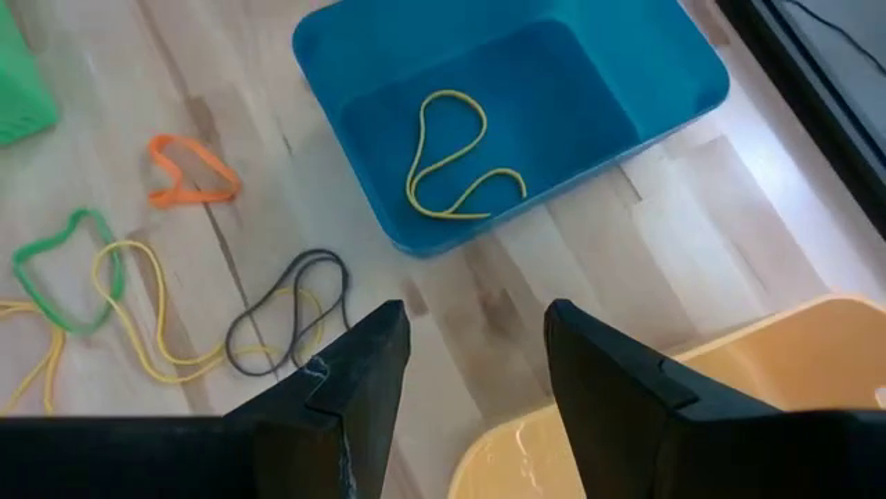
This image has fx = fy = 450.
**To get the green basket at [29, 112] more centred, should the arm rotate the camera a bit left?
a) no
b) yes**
b) yes

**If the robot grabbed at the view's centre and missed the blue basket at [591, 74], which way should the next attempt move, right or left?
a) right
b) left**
a) right

